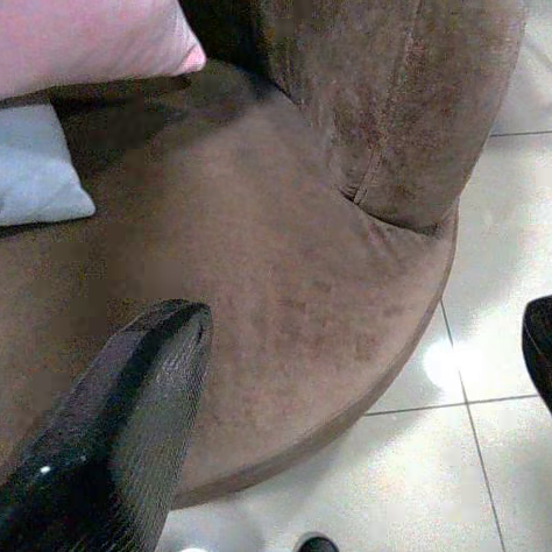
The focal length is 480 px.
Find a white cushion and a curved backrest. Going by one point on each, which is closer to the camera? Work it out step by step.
White cushion: at (19, 177), depth ≈ 36.9 cm
Curved backrest: at (398, 80), depth ≈ 33.4 cm
Compare the depths: 33.4 < 36.9
Closer to the camera: curved backrest
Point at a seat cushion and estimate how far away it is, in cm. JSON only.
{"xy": [223, 212], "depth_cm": 43.3}
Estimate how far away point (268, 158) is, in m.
0.479
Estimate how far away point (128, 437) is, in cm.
6.2
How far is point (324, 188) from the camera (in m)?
0.471
